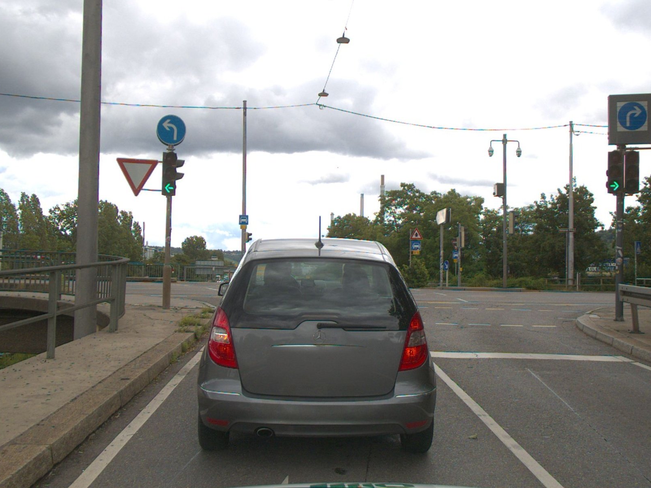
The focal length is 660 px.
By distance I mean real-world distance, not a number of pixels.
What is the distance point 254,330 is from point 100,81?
23.0ft

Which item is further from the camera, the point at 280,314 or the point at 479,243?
the point at 479,243

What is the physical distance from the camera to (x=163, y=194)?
1345 cm

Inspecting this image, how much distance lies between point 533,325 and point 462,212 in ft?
130

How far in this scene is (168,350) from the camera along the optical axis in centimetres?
837

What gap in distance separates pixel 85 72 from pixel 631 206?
4902 cm

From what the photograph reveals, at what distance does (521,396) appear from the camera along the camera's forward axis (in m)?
6.92

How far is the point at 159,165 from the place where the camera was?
1338 centimetres

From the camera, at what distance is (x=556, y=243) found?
155 ft

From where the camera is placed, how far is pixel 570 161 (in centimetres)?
4644

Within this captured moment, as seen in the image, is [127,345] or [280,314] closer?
[280,314]

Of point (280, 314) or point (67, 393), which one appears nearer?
point (280, 314)

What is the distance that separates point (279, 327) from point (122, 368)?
320 cm

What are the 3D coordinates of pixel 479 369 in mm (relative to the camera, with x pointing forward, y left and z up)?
(8392, -1971, -1527)

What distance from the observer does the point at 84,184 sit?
9892 mm

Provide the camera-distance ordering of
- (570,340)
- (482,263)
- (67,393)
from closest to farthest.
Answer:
(67,393) → (570,340) → (482,263)

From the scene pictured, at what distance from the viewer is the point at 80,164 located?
9855 mm

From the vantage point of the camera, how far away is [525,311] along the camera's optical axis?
17.2m

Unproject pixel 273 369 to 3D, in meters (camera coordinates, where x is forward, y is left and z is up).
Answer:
(4.38, 0.35, -0.80)

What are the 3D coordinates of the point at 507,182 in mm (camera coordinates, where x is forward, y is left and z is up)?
(27956, -7762, 2500)

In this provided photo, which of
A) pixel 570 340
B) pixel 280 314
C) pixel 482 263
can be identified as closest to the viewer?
pixel 280 314

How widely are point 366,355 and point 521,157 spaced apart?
2526cm

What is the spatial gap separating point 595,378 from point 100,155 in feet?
24.8
